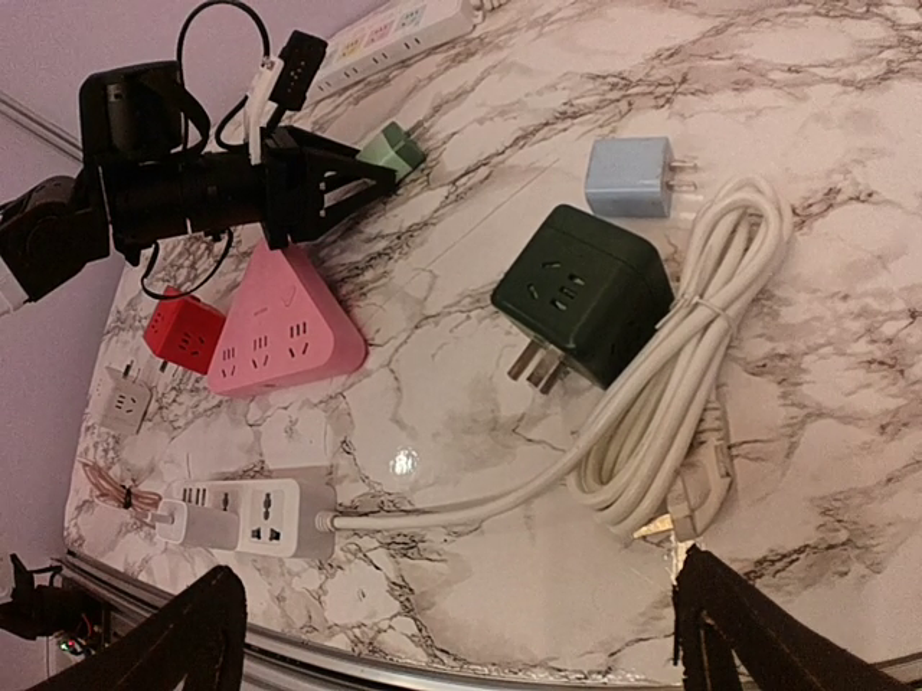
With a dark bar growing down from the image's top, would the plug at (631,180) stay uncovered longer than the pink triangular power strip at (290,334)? no
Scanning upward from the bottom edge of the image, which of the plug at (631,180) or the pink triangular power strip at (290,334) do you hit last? the plug
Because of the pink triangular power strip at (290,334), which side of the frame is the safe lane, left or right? right
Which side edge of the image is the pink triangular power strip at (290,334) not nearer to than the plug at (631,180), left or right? right
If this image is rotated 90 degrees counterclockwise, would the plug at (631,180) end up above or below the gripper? above
